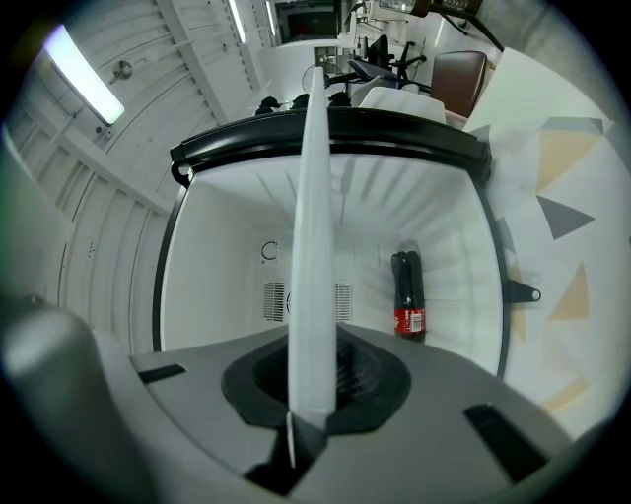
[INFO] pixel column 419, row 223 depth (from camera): 26cm
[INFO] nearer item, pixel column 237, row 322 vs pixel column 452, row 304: pixel column 452, row 304
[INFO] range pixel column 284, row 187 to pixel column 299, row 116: 10cm
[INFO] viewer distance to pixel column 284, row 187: 20cm
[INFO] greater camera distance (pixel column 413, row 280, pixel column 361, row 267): pixel column 361, row 267
